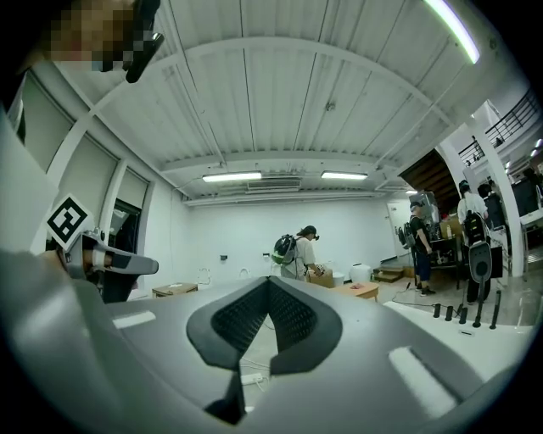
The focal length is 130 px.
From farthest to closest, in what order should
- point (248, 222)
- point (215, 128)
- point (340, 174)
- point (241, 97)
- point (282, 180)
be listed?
point (248, 222)
point (282, 180)
point (340, 174)
point (215, 128)
point (241, 97)

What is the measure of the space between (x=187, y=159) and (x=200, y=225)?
6.269 feet

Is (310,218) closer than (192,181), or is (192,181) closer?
(192,181)

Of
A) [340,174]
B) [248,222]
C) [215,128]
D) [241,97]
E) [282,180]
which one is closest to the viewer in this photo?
[241,97]

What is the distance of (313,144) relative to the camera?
2.094 metres

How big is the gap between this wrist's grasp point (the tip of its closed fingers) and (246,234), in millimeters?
3355

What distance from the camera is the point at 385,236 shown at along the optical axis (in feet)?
11.357

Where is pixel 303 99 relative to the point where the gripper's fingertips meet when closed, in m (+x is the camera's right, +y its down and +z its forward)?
(0.422, -1.522, 1.184)

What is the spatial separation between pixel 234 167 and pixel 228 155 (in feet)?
1.444

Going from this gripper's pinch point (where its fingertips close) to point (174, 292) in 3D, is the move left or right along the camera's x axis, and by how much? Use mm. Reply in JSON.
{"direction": "left", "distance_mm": 1506}

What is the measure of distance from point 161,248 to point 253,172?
2.575 metres

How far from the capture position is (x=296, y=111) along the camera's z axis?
1.467m

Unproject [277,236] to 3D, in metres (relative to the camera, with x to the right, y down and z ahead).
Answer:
(0.186, 0.580, 3.378)

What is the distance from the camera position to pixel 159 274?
204.5 cm

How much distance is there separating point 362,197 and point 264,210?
327.9 cm

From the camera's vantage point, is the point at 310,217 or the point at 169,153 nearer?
the point at 169,153

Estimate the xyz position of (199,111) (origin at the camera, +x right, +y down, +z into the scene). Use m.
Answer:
(-0.839, -1.218, 1.159)

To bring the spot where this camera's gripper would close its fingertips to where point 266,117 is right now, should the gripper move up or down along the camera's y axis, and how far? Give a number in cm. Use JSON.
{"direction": "up", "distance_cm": 141.6}

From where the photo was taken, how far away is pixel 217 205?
3.553m

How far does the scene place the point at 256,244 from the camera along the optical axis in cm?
330.1

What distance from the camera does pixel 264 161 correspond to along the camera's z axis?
2207 mm

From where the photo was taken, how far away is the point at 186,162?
2119 mm

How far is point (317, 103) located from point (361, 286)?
2.671 meters

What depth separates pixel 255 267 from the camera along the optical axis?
10.312 feet

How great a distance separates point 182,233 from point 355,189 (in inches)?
207.96

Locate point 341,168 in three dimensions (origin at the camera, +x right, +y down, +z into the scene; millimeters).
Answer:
(1700, -1112, 2769)

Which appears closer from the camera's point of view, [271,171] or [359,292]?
[359,292]
